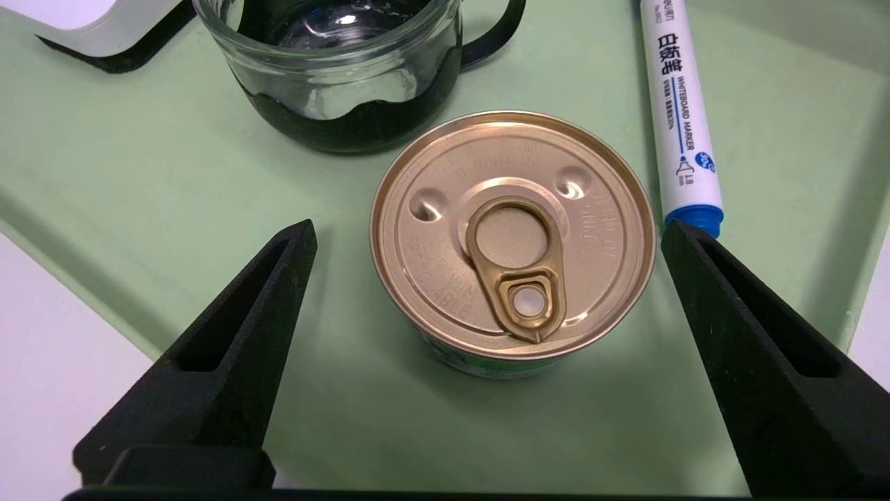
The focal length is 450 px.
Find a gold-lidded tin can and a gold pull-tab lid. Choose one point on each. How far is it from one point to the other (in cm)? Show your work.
Gold-lidded tin can: pixel (514, 221), depth ≈ 10.8 cm
Gold pull-tab lid: pixel (523, 289), depth ≈ 10.0 cm
Offset across the image ≈ 1.6 cm
Depth offset = 10.8 - 10.0 = 0.8 cm
Total distance = sqrt(offset across the image^2 + depth offset^2) = sqrt(1.6^2 + 0.8^2) = 1.8 cm
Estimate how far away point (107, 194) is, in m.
0.15
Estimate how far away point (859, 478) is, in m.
0.06
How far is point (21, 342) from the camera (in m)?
0.14
